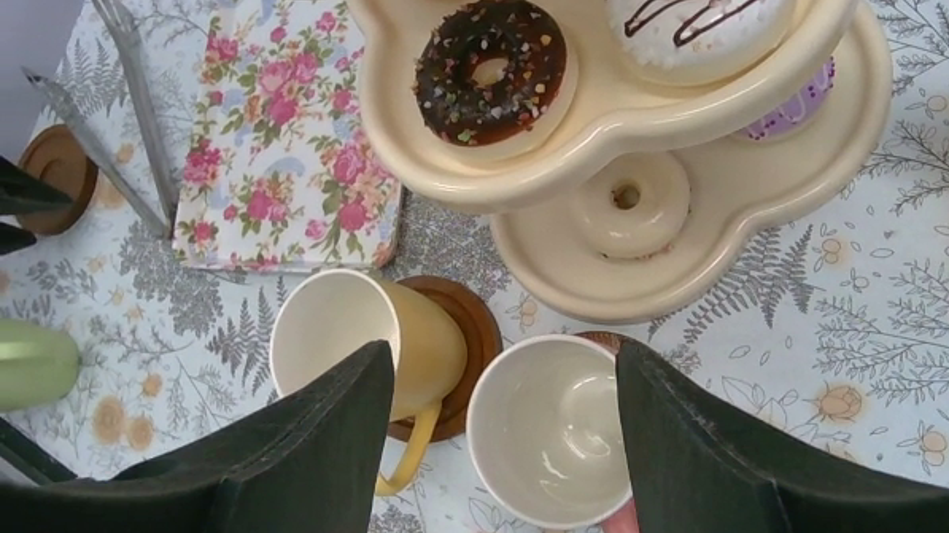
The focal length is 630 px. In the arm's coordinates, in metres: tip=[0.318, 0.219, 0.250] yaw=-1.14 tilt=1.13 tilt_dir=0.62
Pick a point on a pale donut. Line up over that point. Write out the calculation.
Pale donut: at (679, 37)
Spot straight below the gripper: (662, 389)
Offset right in the picture ≈ 0.039 m
Offset up in the picture ≈ 0.112 m
Picture right, in the arm's axes = (cos(yaw), sin(yaw)) = (cos(-1.14), sin(-1.14)) = (0.418, -0.909)
Picture up, in the arm's axes = (-sin(yaw), cos(yaw)) = (0.909, 0.418)
Move = offset right * picture right + offset up * picture up = 0.039 * (0.418, -0.909) + 0.112 * (0.909, 0.418) = (0.118, 0.011) m
Target = tip + move = (0.318, 0.219) + (0.118, 0.011) = (0.436, 0.230) m
Length of the move = sqrt(0.118^2 + 0.011^2) = 0.119 m
Lined up to begin with (within 0.02 m)? 0.119 >= 0.02, so no
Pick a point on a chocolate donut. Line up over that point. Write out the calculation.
Chocolate donut: at (471, 115)
Spot straight below the gripper: (662, 389)
Offset right in the picture ≈ -0.040 m
Offset up in the picture ≈ 0.099 m
Picture right, in the arm's axes = (cos(yaw), sin(yaw)) = (cos(-1.14), sin(-1.14)) = (0.418, -0.909)
Picture up, in the arm's axes = (-sin(yaw), cos(yaw)) = (0.909, 0.418)
Move = offset right * picture right + offset up * picture up = -0.040 * (0.418, -0.909) + 0.099 * (0.909, 0.418) = (0.073, 0.078) m
Target = tip + move = (0.318, 0.219) + (0.073, 0.078) = (0.391, 0.297) m
Length of the move = sqrt(0.073^2 + 0.078^2) = 0.107 m
Lined up to begin with (within 0.02 m)? 0.107 >= 0.02, so no
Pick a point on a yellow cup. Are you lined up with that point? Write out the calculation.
Yellow cup: at (340, 311)
Spot straight below the gripper: (662, 389)
Offset right in the picture ≈ -0.157 m
Offset up in the picture ≈ 0.041 m
Picture right, in the arm's axes = (cos(yaw), sin(yaw)) = (cos(-1.14), sin(-1.14)) = (0.418, -0.909)
Picture up, in the arm's axes = (-sin(yaw), cos(yaw)) = (0.909, 0.418)
Move = offset right * picture right + offset up * picture up = -0.157 * (0.418, -0.909) + 0.041 * (0.909, 0.418) = (-0.028, 0.160) m
Target = tip + move = (0.318, 0.219) + (-0.028, 0.160) = (0.290, 0.379) m
Length of the move = sqrt((-0.028)^2 + 0.160^2) = 0.162 m
Lined up (within 0.02 m)? 0.162 >= 0.02, so no
